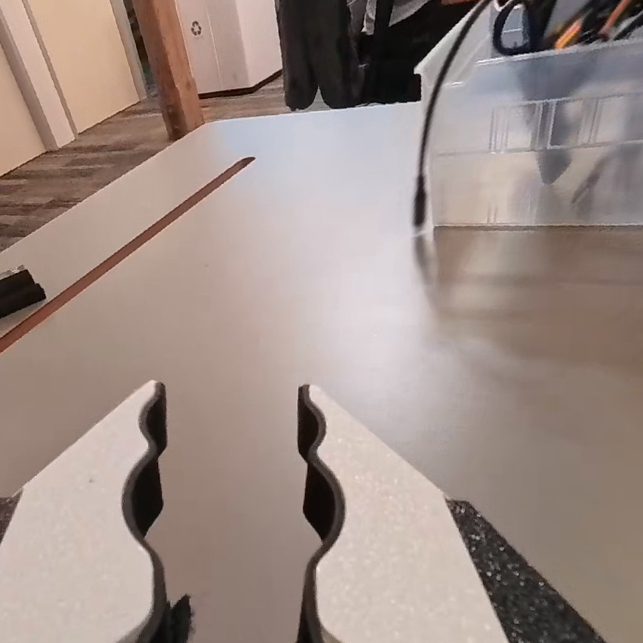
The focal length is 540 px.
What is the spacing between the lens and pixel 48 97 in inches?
167.63

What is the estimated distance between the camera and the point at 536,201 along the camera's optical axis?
405 millimetres

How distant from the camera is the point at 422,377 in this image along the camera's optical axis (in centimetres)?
29.3

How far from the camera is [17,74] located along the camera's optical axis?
407.3cm

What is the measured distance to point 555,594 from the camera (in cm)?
7.6

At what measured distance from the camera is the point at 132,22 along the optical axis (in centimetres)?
500.8

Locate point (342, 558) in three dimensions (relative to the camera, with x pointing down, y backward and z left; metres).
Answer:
(0.037, -0.077, -0.003)

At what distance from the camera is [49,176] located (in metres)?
3.72

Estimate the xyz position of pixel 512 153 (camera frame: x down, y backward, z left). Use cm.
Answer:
(-9.6, -39.3, -11.4)

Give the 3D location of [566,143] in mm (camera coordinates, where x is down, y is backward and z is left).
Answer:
(-96, -380, -140)

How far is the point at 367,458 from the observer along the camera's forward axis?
0.341ft

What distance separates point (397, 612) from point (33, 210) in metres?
3.60

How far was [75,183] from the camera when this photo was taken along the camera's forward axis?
3466 millimetres

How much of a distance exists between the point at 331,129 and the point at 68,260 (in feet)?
1.13
